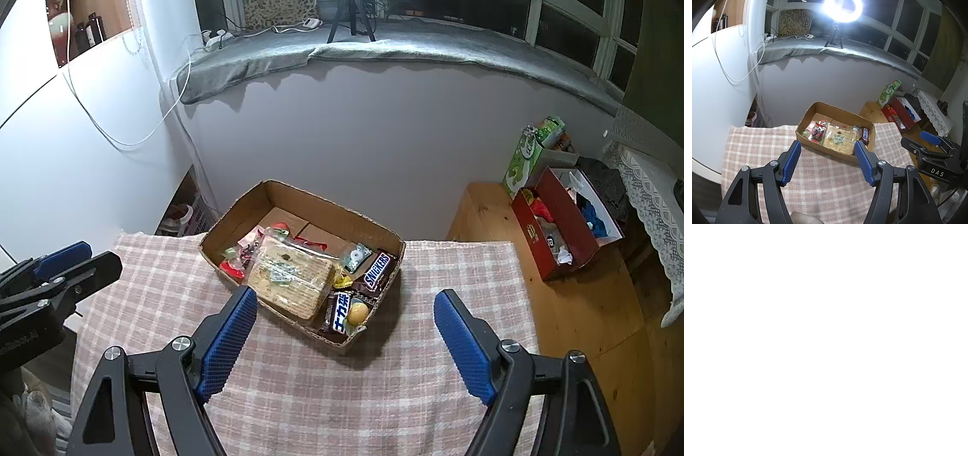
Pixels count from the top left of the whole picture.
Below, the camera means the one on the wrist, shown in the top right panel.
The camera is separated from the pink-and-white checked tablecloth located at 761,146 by 31 cm.
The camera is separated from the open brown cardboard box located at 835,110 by 42 cm.
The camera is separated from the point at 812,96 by 82 cm.
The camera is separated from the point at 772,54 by 49 cm.
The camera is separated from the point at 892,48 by 126 cm.
